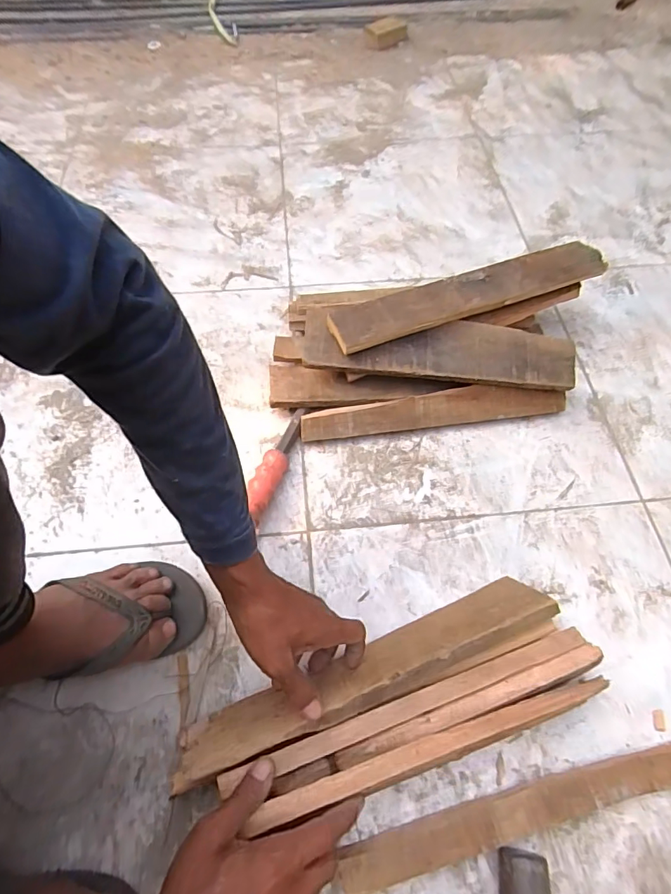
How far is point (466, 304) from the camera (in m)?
0.595
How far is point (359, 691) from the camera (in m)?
0.432
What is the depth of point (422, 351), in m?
0.587
